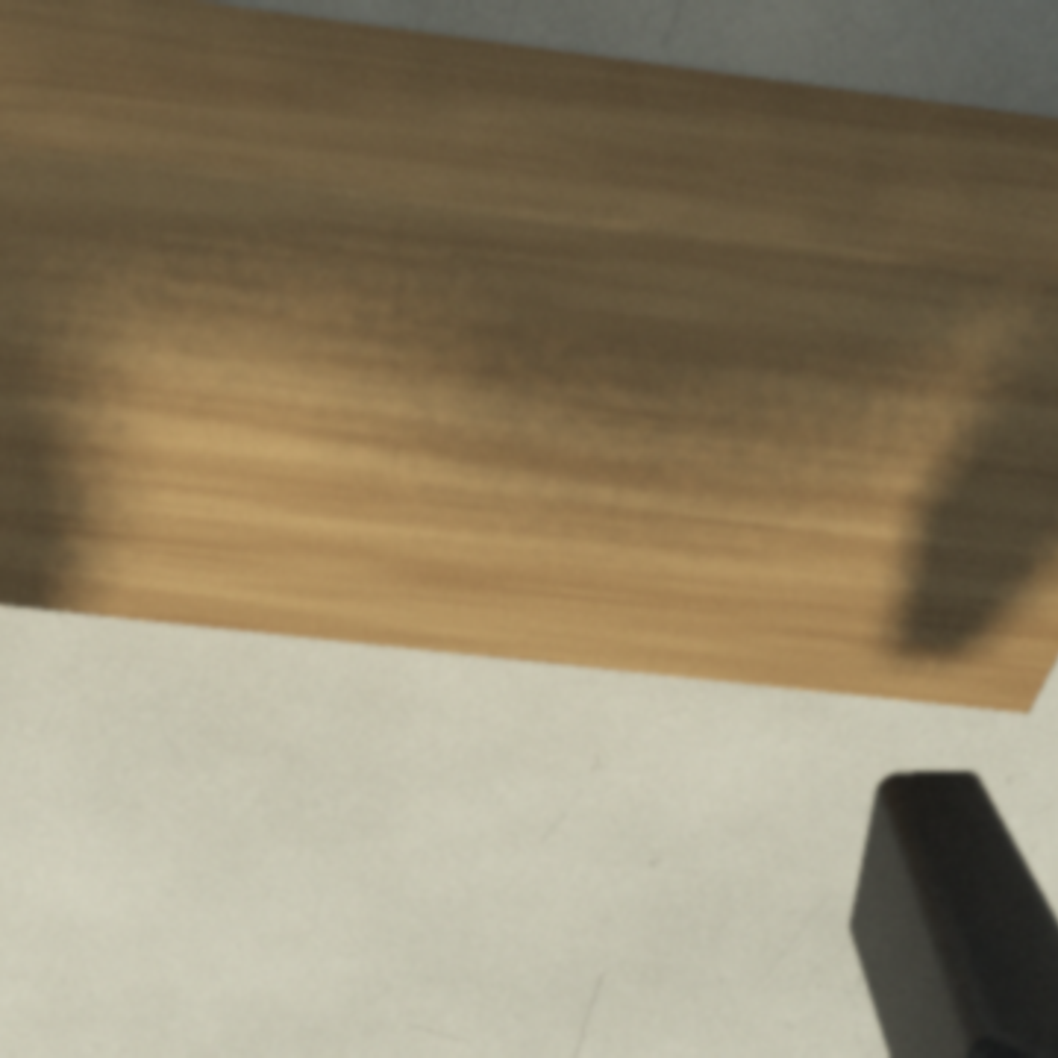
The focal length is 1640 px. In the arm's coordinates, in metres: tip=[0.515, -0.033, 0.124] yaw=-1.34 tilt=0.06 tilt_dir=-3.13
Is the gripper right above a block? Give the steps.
Block: at (451, 342)
Going straight down, the gripper lands at: (409, 483)
Offset right in the image ~ 0.003 m
Offset up in the image ~ 0.035 m
Image right, in the arm's axes = (cos(yaw), sin(yaw)) = (cos(-1.34), sin(-1.34)) = (0.229, -0.973)
Image up, in the arm's axes = (-sin(yaw), cos(yaw)) = (0.973, 0.229)
Move = offset right * image right + offset up * image up = 0.003 * (0.229, -0.973) + 0.035 * (0.973, 0.229) = (0.035, 0.005) m
Target = tip + move = (0.515, -0.033) + (0.035, 0.005) = (0.550, -0.028) m
Distance to move = sqrt(0.035**2 + 0.005**2) = 0.035 m
Lined up (within 0.02 m)? 0.035 >= 0.02, so no
